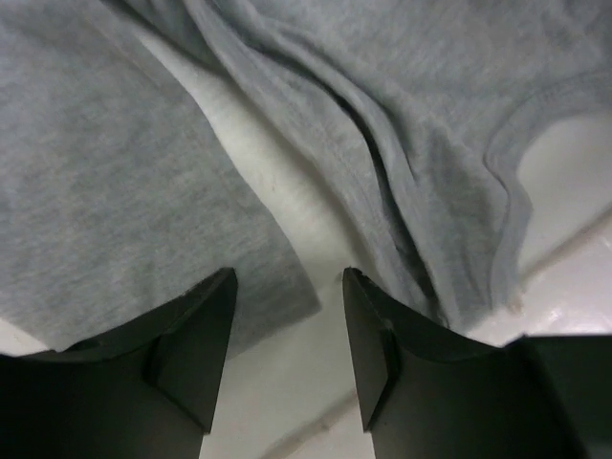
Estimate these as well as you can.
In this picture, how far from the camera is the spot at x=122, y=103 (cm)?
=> 14.3 cm.
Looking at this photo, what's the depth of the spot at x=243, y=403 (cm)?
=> 16.5 cm.
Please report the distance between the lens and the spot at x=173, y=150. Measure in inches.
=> 5.8 in.
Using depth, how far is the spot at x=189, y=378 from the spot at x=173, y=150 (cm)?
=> 9.0 cm.
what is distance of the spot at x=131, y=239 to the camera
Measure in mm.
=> 148 mm.
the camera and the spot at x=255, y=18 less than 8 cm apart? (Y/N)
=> N.
